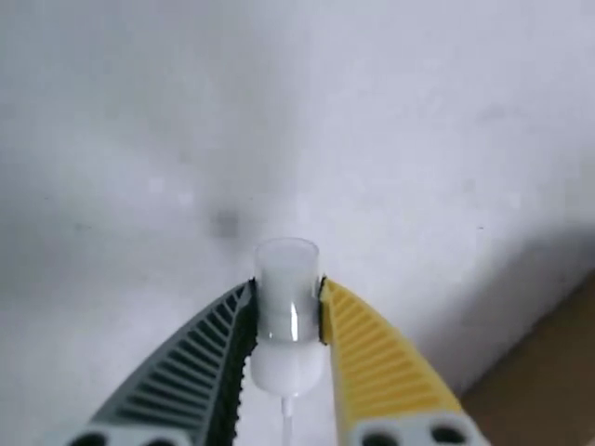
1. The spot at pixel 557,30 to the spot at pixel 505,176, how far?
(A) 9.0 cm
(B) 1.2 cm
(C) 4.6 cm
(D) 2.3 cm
(C) 4.6 cm
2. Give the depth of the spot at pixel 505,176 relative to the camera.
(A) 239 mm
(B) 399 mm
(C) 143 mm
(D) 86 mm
(C) 143 mm
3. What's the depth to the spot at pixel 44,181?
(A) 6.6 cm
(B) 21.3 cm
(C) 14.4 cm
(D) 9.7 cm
(C) 14.4 cm
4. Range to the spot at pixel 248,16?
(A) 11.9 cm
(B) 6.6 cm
(A) 11.9 cm
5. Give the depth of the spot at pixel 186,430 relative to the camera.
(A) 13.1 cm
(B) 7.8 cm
(B) 7.8 cm
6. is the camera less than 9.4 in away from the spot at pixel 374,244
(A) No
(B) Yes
(B) Yes
